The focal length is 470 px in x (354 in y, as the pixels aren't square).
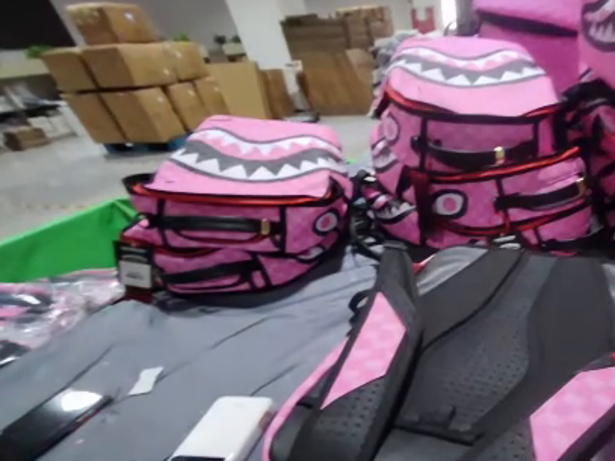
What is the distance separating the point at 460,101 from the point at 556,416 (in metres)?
0.69

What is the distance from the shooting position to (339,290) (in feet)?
2.77

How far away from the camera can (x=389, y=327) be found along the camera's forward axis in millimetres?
442

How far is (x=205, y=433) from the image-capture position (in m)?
0.52

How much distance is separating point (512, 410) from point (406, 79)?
79.7cm

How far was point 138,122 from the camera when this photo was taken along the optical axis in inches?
256.41

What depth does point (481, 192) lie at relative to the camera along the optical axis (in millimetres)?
769

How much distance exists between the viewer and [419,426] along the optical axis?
0.34 metres

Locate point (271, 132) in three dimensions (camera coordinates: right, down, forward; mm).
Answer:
(-47, -238, 1102)

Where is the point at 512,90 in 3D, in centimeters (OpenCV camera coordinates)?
(35.7, -31.5, 85.7)

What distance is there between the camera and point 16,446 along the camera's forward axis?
0.63 m

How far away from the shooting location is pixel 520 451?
10.38 inches

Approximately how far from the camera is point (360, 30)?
6.96m

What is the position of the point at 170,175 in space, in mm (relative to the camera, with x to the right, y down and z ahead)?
(-217, -109, 1010)
